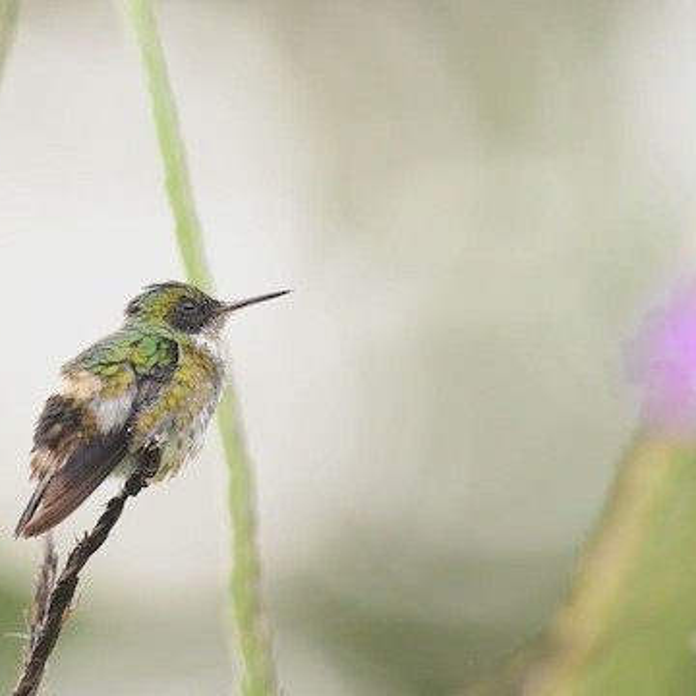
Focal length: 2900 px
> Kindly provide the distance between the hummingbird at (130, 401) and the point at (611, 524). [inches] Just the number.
3.0
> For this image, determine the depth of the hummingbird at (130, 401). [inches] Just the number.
17.3
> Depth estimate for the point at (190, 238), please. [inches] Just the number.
16.0
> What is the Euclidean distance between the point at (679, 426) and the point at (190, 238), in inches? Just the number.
3.3
